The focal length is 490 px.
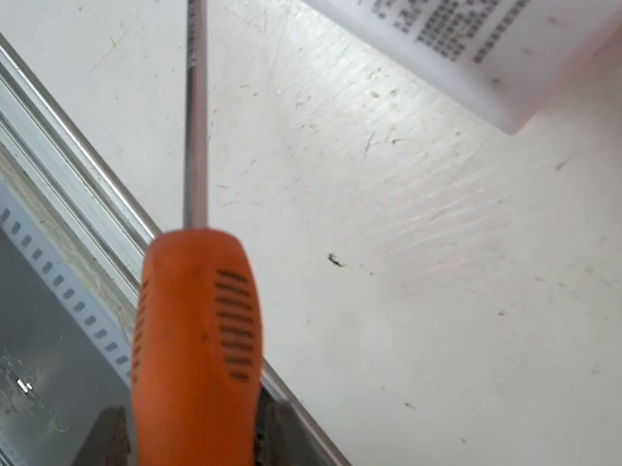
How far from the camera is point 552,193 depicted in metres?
0.163

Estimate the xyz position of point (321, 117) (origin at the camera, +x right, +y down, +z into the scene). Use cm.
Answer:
(0.3, -3.9, 17.4)

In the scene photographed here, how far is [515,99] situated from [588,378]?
0.345 ft

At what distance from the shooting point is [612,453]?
0.209 meters

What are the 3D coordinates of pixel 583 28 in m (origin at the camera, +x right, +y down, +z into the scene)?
(0.059, -0.044, 0.120)

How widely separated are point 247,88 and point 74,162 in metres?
0.123

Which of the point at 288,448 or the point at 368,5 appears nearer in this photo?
the point at 288,448

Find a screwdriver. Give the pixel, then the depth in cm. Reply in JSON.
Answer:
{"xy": [196, 361], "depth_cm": 7.3}

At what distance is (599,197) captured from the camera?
159 millimetres

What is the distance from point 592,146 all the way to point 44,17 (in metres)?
0.212

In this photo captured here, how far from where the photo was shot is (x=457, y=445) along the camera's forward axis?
240 millimetres

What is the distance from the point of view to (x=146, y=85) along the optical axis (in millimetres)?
195

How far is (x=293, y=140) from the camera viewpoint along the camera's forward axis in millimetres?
185

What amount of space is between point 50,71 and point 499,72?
19.4 cm

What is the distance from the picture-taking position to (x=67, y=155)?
242 millimetres

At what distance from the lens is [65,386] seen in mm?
391

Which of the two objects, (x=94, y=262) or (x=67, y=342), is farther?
(x=67, y=342)

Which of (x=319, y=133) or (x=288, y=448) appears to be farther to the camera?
(x=319, y=133)
